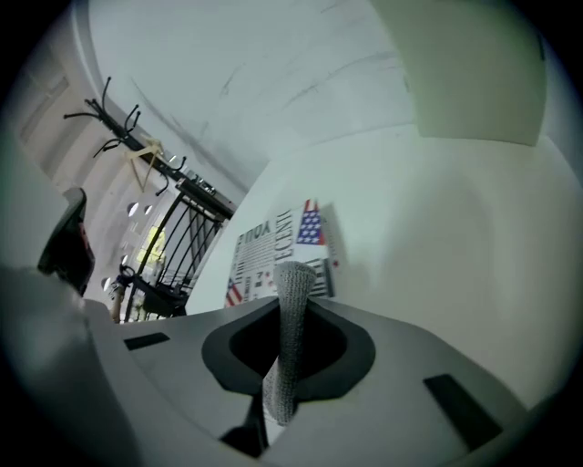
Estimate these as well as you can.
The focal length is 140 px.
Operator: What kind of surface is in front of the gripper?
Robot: It is a plain, smooth white surface, like a tabletop.
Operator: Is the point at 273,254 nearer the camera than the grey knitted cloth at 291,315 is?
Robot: No.
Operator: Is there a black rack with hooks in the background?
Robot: Yes, a black rack with hooks is visible on the left.
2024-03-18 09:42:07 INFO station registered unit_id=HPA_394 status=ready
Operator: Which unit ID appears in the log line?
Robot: HPA_394
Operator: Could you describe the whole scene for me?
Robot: A gripper is holding a strip of grey textured fabric over a white surface. A printed item with lettering and an American flag design lies on the surface, and a pale green panel stands at the upper right. On the left, a black rack with hooks can be seen in the background.
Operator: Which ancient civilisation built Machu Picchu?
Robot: The Inca
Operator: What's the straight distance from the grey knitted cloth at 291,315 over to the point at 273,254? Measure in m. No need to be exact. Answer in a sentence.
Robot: distance from the grey knitted cloth at 291,315 to the point at 273,254 is roughly 0.09 meters
